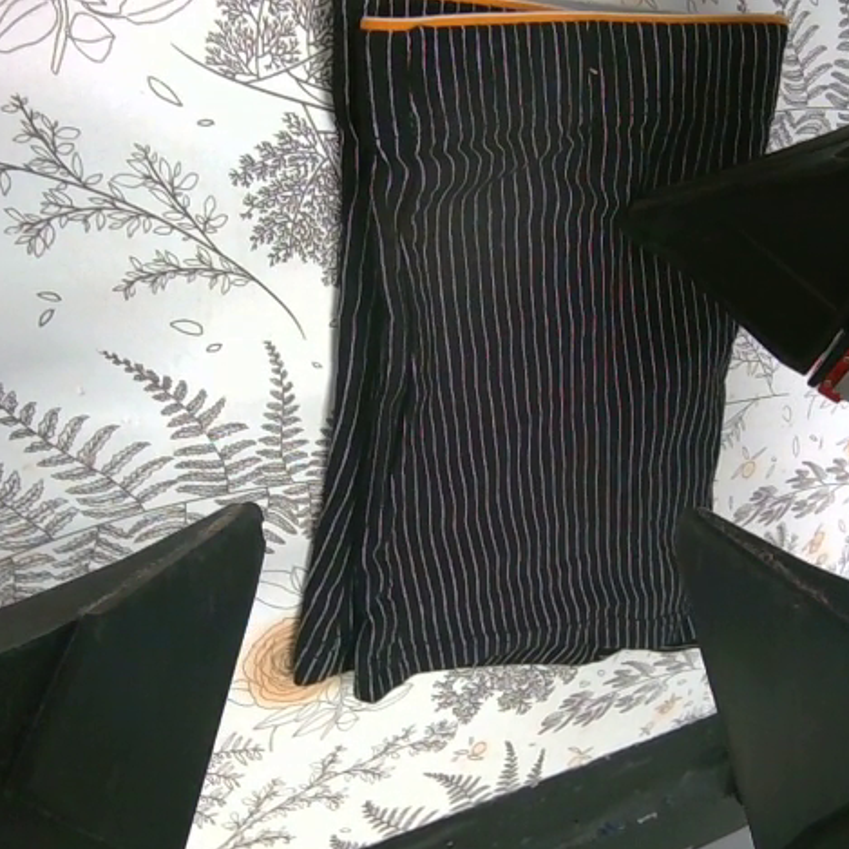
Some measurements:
Prompt: How far do the arm's fingertips sit from the orange-trimmed hem at pixel (x=373, y=24)? A rough figure will do. Answer in a sentence.
Response: The separation between the fingertips and the orange-trimmed hem at pixel (x=373, y=24) measures 0.13 m.

Prompt: How far do the arm's fingertips sit from the striped cloth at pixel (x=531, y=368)? A rough figure will do. Answer in a sentence.
Response: The separation between the fingertips and the striped cloth measures 0.11 m.

